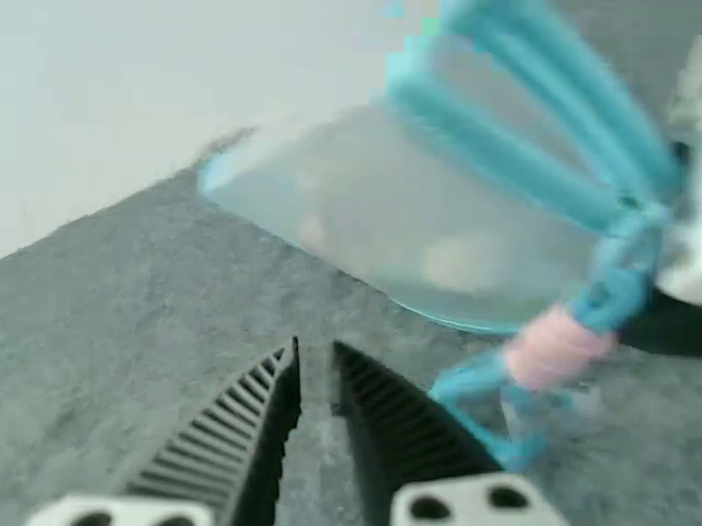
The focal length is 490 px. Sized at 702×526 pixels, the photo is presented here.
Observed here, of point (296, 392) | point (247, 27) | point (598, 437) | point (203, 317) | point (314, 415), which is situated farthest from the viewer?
point (247, 27)

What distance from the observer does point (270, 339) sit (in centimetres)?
26.8

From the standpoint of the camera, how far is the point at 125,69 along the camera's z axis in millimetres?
353

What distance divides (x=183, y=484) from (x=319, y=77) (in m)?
0.380

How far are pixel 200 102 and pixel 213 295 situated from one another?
0.559 feet

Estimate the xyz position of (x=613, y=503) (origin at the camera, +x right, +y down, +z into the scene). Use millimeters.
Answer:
(95, 86, 178)

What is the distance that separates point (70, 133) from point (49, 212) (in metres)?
0.068

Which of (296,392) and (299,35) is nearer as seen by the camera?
(296,392)

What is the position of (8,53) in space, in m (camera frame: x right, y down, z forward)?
(-0.221, -0.138, 0.319)

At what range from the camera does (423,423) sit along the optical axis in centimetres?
9.4

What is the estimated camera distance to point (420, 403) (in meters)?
0.099

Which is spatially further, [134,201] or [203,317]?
[134,201]

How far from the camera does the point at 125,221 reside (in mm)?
384

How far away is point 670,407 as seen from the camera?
19.2cm

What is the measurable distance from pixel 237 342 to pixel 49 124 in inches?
8.81

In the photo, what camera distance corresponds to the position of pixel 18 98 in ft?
1.103

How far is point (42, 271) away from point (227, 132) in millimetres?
176

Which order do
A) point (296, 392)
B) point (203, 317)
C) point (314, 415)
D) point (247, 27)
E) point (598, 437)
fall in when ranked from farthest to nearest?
point (247, 27) → point (203, 317) → point (314, 415) → point (598, 437) → point (296, 392)

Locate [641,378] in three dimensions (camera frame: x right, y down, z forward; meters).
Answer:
(0.118, 0.046, 0.201)

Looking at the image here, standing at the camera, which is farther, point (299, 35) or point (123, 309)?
point (299, 35)

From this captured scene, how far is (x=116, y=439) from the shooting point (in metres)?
0.256

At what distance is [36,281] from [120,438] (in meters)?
0.176

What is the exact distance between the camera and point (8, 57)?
320 mm
